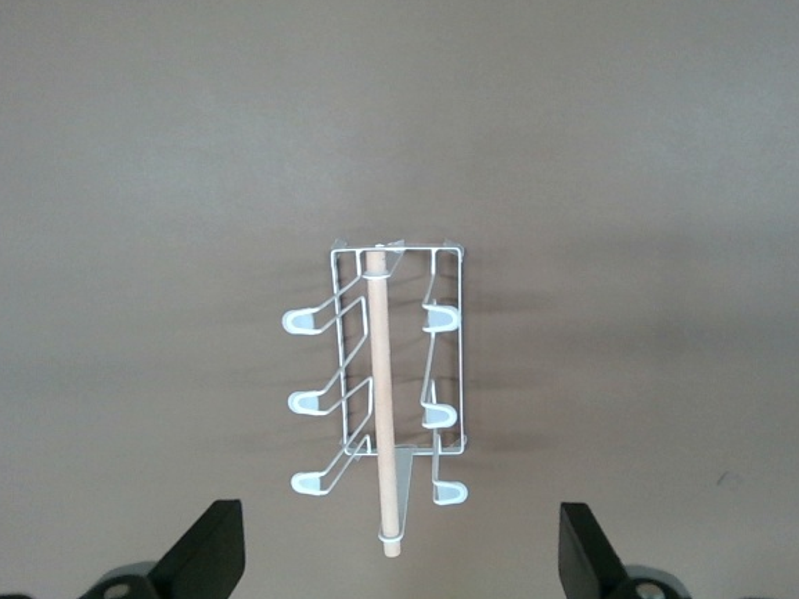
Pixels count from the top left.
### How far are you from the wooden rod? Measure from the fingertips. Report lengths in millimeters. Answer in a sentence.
The Euclidean distance from the gripper fingertips to the wooden rod is 244 millimeters.

